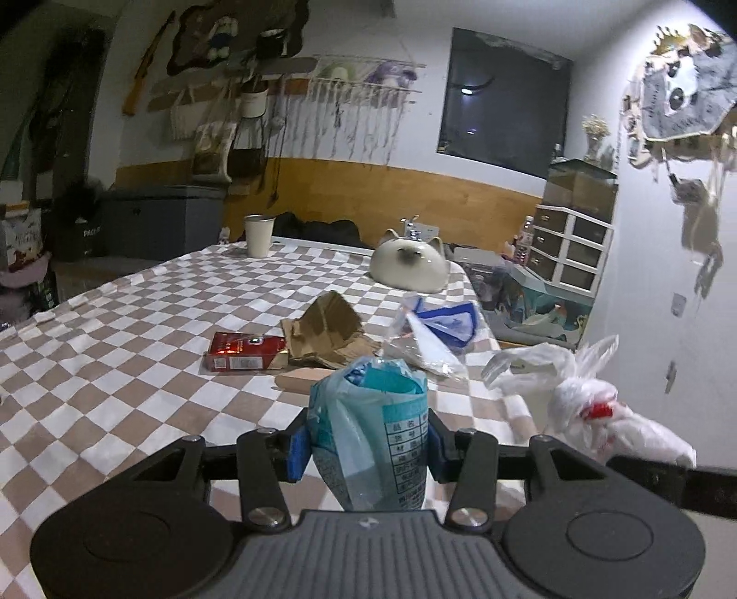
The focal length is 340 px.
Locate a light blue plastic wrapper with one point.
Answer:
[373, 429]

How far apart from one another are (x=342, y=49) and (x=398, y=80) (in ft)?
1.189

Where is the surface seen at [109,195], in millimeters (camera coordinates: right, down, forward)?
(-1454, -792, 1408)

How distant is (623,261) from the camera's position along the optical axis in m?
0.922

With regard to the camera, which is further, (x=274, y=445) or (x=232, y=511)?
(x=232, y=511)

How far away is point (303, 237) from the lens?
140.9cm

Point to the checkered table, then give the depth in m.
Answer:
[138, 323], 0.413 m

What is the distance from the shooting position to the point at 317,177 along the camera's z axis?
1610 mm

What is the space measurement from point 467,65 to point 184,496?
6.553ft

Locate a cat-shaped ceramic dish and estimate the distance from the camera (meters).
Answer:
(410, 267), 0.705 meters

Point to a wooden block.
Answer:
(300, 380)

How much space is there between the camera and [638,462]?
5.38 inches

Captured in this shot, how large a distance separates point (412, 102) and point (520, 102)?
58.6cm

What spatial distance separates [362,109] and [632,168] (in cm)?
125.8

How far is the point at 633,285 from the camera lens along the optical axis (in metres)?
0.855

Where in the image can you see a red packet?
[244,353]

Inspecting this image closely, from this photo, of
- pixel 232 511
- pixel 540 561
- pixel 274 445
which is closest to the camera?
pixel 540 561

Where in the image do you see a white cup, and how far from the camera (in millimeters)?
(259, 236), 809 millimeters

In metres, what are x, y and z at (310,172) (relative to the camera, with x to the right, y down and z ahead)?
(-0.293, -0.840, 1.605)

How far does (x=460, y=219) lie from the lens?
158.8 cm

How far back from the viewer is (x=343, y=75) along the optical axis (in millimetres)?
1345

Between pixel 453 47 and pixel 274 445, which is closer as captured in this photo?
pixel 274 445

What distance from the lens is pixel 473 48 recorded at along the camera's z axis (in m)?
1.273
